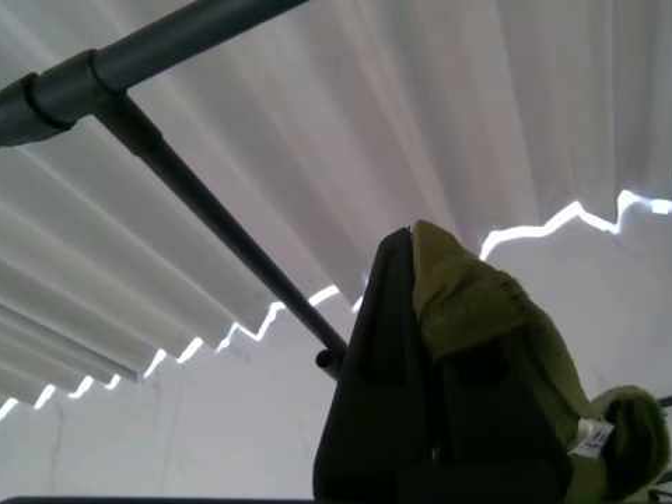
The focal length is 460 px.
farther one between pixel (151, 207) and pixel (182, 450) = pixel (182, 450)
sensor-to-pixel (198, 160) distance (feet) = 3.7
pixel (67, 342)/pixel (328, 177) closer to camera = pixel (328, 177)
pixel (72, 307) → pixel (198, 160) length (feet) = 2.4
